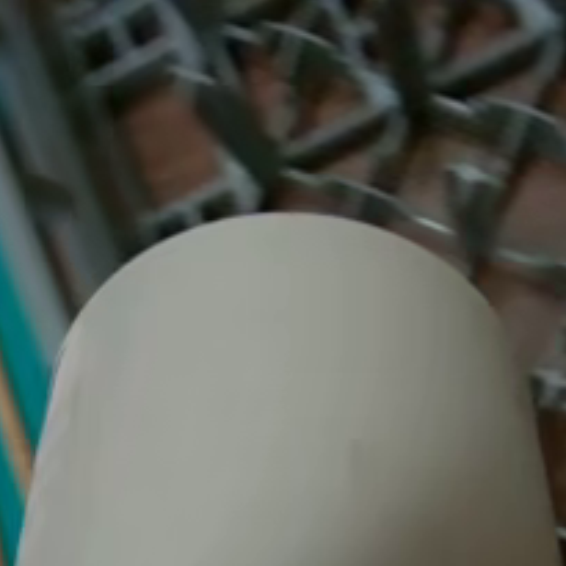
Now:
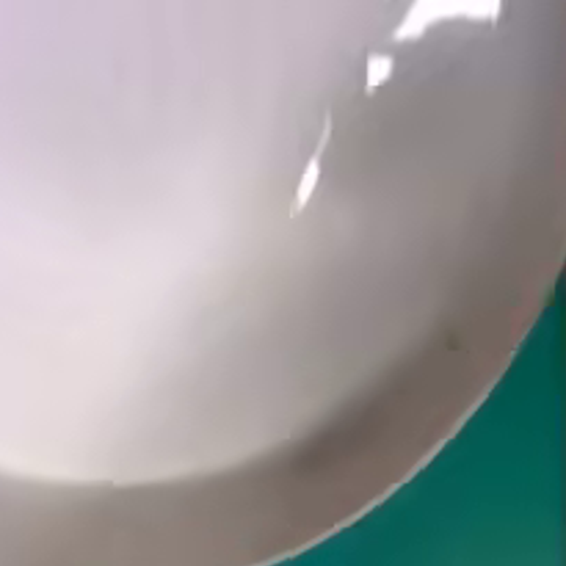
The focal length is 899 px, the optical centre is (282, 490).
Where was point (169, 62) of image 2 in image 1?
out of view
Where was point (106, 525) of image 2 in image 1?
out of view
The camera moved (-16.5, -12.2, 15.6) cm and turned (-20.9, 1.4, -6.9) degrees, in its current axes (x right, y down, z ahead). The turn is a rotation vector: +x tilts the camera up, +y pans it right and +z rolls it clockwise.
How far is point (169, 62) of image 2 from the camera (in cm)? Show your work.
Match in image 1: out of view, so can't triangulate
Depth by eye: about 14.7 cm
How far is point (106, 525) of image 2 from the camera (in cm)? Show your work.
Match in image 1: out of view, so can't triangulate
Depth by eye: about 17.3 cm
